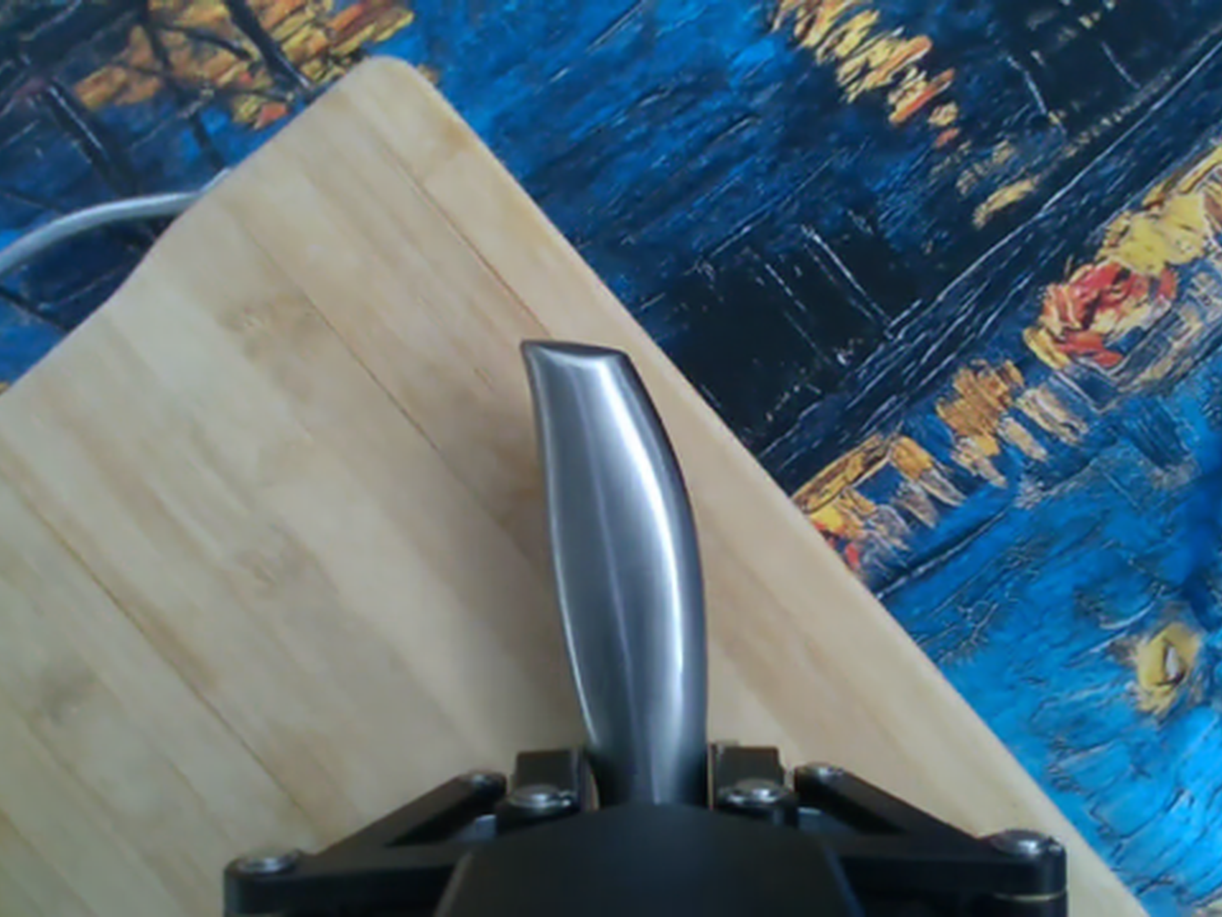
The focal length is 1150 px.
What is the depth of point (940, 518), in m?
0.30
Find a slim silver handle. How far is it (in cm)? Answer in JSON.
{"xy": [619, 505], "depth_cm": 16.8}
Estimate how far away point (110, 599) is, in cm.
28.6
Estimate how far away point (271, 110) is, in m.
0.30
